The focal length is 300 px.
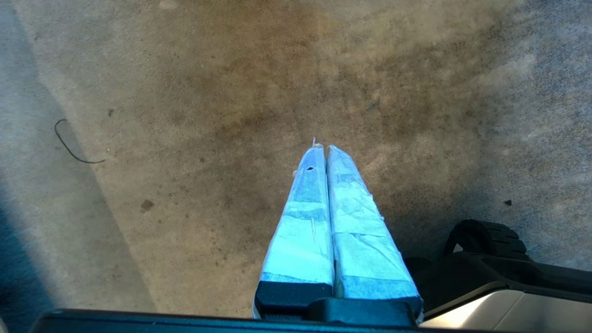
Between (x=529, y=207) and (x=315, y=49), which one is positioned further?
(x=529, y=207)

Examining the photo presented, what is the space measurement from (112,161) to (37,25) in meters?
0.24

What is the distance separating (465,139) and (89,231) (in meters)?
0.71

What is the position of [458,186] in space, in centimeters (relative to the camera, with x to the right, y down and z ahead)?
(29.5, 2.9, 54.3)

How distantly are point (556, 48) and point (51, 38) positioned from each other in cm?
82.6

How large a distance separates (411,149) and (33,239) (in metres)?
0.73

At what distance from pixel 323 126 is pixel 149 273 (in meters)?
0.44

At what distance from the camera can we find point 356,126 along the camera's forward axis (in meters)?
0.52

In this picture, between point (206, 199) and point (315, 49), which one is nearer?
point (315, 49)

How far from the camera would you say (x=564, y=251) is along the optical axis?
22.57 inches

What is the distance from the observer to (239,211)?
1.824 ft

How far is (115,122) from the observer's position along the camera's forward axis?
51.9cm

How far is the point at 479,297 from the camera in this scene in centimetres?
32.4

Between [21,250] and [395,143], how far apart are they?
0.74 meters

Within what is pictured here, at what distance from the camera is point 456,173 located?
0.54m

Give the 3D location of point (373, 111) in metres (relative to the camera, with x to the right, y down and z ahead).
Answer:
(0.133, -0.101, 0.512)

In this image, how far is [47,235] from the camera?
0.57m

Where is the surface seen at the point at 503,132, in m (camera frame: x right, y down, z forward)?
(0.363, -0.066, 0.520)

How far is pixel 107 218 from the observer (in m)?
0.56

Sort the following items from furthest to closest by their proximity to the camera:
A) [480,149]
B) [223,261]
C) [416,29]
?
[223,261]
[480,149]
[416,29]

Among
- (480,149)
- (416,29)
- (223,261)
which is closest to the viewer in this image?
(416,29)

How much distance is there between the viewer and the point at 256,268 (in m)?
0.58
